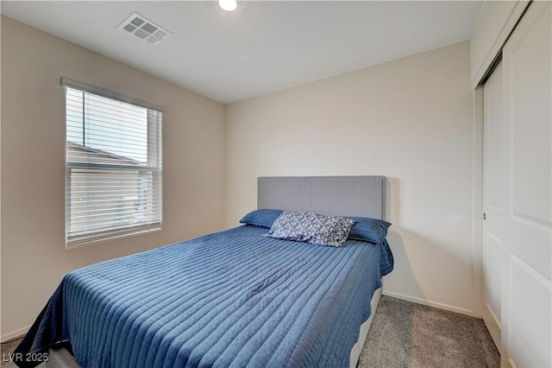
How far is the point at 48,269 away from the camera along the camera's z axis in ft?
6.01

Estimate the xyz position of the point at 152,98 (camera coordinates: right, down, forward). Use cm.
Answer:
(-140, -97, 251)

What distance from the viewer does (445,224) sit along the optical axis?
6.59 feet

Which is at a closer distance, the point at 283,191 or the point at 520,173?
the point at 520,173

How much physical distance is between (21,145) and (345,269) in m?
2.51

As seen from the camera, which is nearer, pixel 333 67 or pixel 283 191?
pixel 333 67

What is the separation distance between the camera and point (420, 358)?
1.46 m

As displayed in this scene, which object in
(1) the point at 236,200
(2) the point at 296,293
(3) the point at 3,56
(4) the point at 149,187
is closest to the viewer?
(2) the point at 296,293

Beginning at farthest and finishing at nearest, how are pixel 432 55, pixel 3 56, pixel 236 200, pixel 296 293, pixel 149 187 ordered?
pixel 236 200 → pixel 149 187 → pixel 432 55 → pixel 3 56 → pixel 296 293

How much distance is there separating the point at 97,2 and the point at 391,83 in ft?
8.22

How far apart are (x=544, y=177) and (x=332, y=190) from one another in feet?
5.33

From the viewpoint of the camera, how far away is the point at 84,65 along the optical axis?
6.56 ft

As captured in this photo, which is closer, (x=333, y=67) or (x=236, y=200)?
(x=333, y=67)

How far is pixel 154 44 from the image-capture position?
198 cm

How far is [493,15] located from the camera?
1.37 meters

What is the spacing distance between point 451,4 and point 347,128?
1.20 meters

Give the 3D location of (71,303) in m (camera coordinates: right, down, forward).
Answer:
(-1.12, 0.65, 1.22)

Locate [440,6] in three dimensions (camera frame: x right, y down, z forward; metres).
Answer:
(1.16, -1.25, 1.57)

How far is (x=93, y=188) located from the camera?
2.07m

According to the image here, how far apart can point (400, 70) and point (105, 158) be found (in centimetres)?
300

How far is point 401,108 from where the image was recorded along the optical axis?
7.18 feet

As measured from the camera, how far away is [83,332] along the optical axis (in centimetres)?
110

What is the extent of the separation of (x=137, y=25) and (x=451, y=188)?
9.70ft
